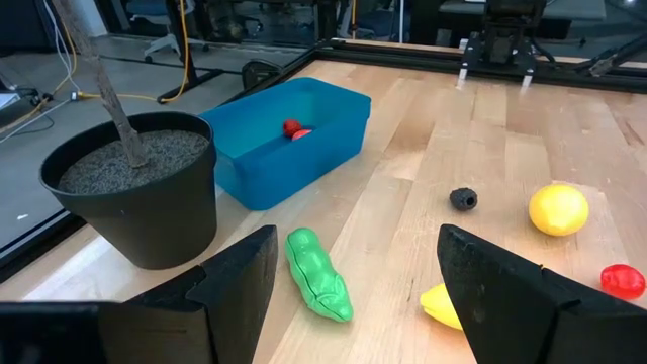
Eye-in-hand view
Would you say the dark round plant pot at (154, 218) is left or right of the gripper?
left
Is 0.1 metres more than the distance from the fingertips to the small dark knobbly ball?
No
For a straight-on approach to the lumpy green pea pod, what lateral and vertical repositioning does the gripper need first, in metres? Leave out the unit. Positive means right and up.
(-0.017, -0.086)
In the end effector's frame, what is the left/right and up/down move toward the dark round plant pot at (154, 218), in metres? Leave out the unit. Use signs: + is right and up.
(-0.133, -0.046)
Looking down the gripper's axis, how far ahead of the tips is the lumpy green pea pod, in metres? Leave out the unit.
0.099
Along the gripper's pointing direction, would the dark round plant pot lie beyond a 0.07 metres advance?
Yes
